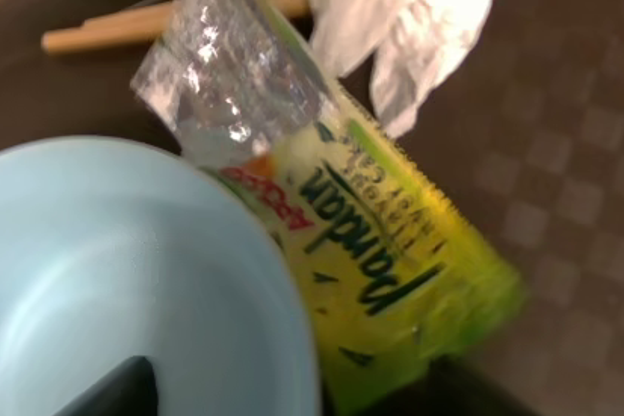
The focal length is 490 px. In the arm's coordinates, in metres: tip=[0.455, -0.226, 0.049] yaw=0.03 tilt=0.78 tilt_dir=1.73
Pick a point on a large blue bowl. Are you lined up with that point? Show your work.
Large blue bowl: at (76, 259)
Spot straight below the gripper: (291, 380)
Gap right in the picture ≈ -0.074 m
Gap up in the picture ≈ 0.033 m
Picture right, in the arm's axes = (cos(yaw), sin(yaw)) = (cos(0.03), sin(0.03)) = (1.000, 0.030)
Picture up, in the arm's axes = (-sin(yaw), cos(yaw)) = (-0.030, 1.000)
Move = gap right × picture right + gap up × picture up = -0.074 × (1.000, 0.030) + 0.033 × (-0.030, 1.000) = (-0.075, 0.031) m
Target = tip + move = (0.455, -0.226) + (-0.075, 0.031) = (0.380, -0.195) m
Length of the move = √((-0.075)² + 0.031²) = 0.081 m
Lined up (within 0.02 m)? 0.081 ≥ 0.02, so no
